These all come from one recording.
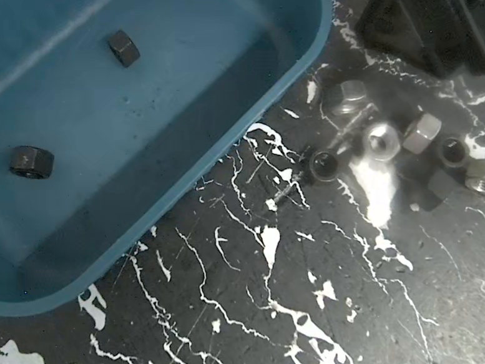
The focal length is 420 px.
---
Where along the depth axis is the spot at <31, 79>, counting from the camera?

Approx. 27.6 cm

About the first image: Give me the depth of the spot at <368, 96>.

Approx. 28.4 cm

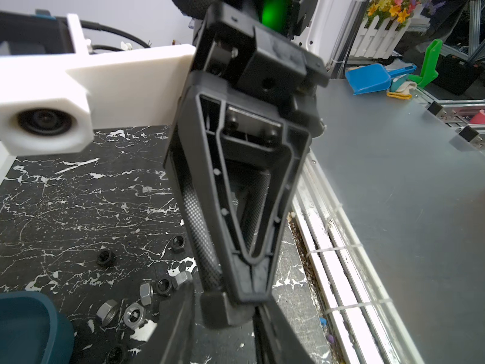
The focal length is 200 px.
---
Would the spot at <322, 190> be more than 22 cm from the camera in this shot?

Yep

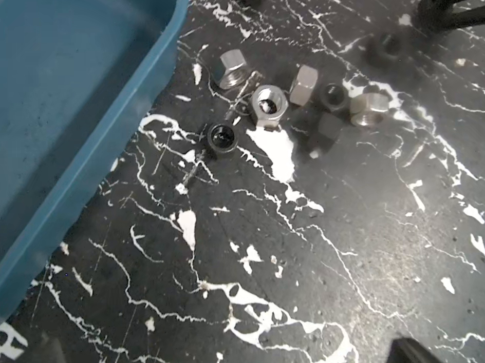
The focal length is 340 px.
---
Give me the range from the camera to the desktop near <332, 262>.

Approx. 21.8 cm

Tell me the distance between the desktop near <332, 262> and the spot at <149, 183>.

Approx. 12.2 cm

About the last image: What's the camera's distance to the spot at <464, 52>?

Approx. 26.5 cm

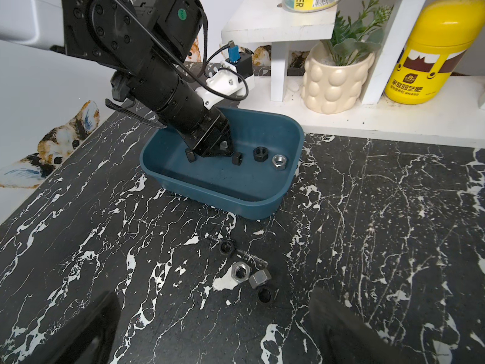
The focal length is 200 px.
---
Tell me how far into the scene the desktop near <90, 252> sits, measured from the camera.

Approx. 30.2 cm

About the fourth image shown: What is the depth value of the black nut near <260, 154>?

Approx. 37.7 cm

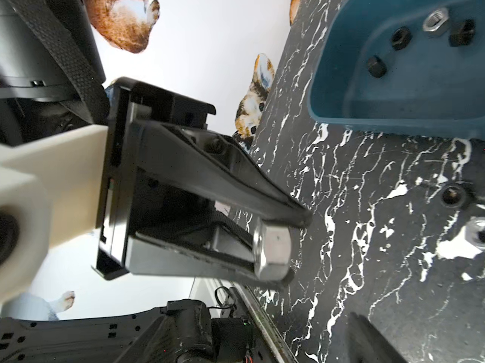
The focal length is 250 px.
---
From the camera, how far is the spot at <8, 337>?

Approx. 31.4 cm

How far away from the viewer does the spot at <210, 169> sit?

Approx. 11.5 cm

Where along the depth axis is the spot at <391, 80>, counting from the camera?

Approx. 30.4 cm

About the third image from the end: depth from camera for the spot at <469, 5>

Approx. 26.0 cm

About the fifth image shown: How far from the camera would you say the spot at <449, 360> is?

Approx. 19.0 cm

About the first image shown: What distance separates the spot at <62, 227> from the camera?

Approx. 25.6 cm

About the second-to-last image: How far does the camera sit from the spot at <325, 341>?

Approx. 9.5 cm

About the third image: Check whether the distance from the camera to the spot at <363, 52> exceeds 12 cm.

Yep

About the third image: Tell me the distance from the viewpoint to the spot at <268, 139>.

Approx. 23.2 cm

